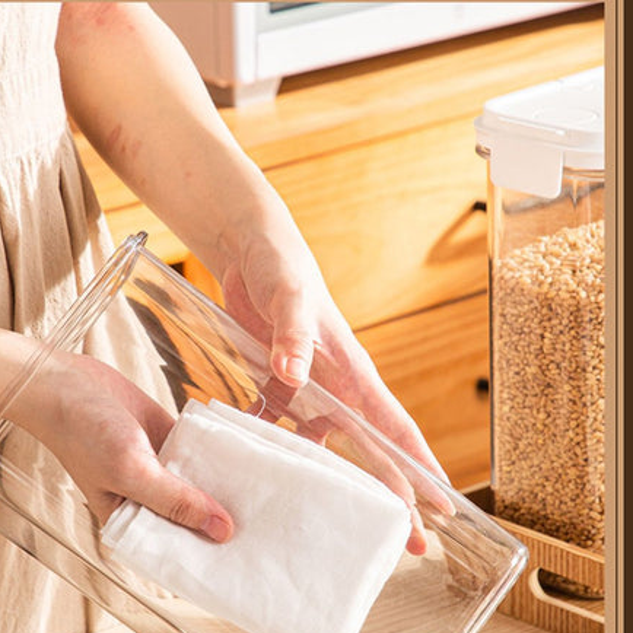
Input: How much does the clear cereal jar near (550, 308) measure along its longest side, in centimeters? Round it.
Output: 31cm
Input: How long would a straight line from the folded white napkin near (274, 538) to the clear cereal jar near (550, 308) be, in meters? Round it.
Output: 0.32m
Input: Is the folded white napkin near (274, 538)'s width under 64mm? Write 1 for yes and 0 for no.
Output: 0
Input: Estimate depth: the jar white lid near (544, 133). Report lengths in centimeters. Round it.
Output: 114cm
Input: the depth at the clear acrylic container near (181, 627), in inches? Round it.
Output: 36in
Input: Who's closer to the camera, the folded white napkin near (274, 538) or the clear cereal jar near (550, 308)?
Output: The folded white napkin
